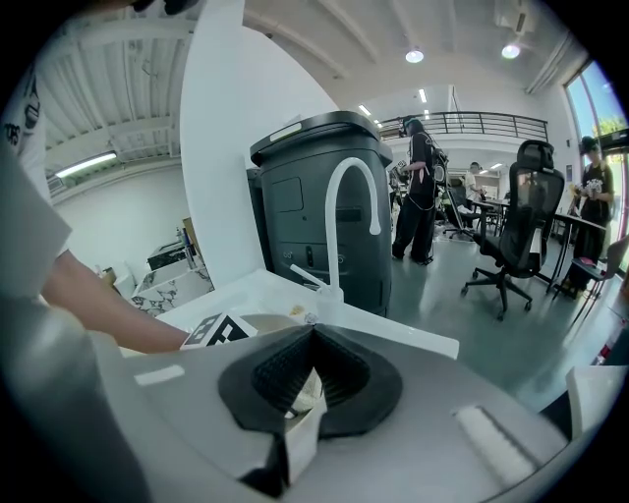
[request] Depth to the dark bin at 318,196, please. Use inches. Leave out the unit.
[reply] 18.9
[request] Tell me if the tall white faucet at 332,226 is nearer to the camera than 14 in. Reply YES or NO.
[reply] YES
[request] I'd like the distance from the camera to the point at 300,223. Use inches. Leave out the unit.
[reply] 21.5
[request] Is it more than 20 in from the camera to the point at 398,301? Reply YES or NO.
[reply] YES
[request] Find the distance between the point at 218,173 and the camera. Use inches. Leave out the unit.
[reply] 18.1
[request] From where this photo was taken, how far away is the point at 356,210? Use inches. Leave out the unit.
[reply] 17.9
